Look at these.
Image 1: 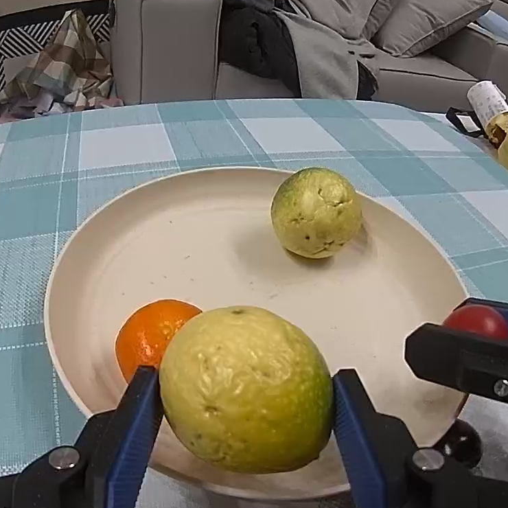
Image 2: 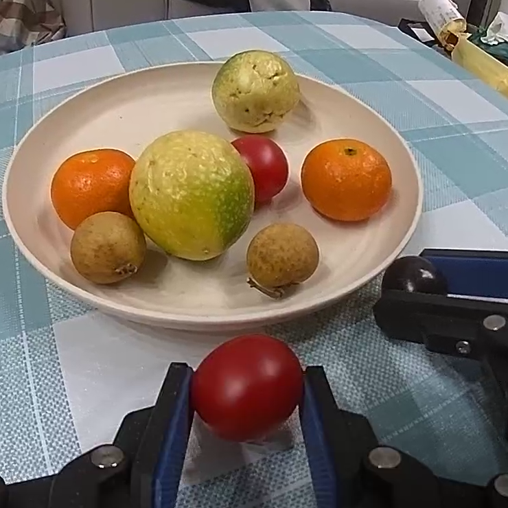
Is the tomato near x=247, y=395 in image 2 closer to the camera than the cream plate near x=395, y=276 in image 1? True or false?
true
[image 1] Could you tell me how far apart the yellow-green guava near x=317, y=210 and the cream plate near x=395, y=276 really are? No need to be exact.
approximately 7 centimeters
